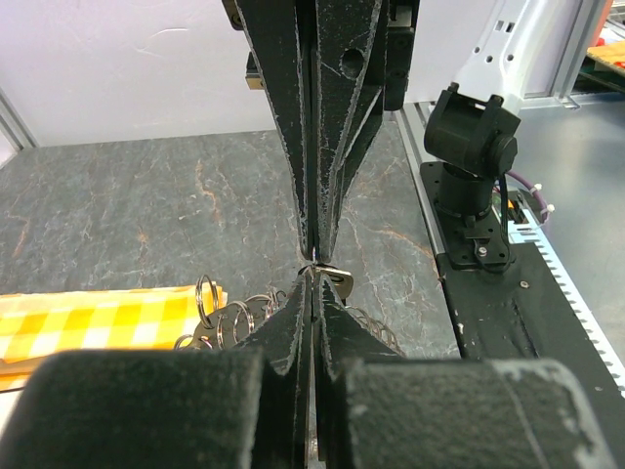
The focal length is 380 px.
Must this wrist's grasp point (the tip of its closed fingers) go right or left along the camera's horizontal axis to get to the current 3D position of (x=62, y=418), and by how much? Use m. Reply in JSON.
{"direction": "left", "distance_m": 0.019}

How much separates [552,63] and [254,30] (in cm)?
72.3

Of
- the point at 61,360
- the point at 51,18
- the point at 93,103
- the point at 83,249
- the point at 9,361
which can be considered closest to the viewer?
the point at 61,360

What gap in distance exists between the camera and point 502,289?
0.393 meters

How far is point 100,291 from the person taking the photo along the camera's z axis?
0.432 metres

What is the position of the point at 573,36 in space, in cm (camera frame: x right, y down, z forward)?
(42.3, -32.9, 62.6)

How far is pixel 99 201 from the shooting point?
569mm

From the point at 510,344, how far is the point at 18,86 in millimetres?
871

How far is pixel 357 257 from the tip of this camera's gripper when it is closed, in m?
0.301

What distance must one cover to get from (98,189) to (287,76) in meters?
0.569

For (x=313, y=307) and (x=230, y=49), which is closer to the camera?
(x=313, y=307)

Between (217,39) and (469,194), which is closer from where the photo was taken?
(469,194)

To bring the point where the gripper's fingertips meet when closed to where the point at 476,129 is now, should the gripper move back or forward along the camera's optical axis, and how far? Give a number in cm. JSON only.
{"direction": "forward", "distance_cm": 21.9}

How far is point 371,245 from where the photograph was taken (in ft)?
1.503

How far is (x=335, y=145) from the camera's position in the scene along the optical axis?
0.466 feet

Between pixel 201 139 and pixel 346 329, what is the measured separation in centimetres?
65.9

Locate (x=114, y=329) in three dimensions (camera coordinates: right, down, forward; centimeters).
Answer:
(-21.1, 9.7, 39.3)

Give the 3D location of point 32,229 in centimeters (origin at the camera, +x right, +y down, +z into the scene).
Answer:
(-40.3, -0.9, 53.5)

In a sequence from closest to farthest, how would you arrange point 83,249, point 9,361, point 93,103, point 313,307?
point 313,307 → point 9,361 → point 83,249 → point 93,103

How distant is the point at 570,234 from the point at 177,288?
454 millimetres

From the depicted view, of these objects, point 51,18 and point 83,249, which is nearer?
point 83,249

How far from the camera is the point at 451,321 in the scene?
37.5 centimetres

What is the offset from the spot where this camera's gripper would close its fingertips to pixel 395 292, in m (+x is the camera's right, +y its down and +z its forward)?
(0.084, 0.042, 0.256)

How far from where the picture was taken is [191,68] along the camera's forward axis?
657 millimetres

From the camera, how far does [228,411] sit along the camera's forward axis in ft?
0.100

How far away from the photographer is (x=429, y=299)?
396 mm

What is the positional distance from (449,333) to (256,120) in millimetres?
527
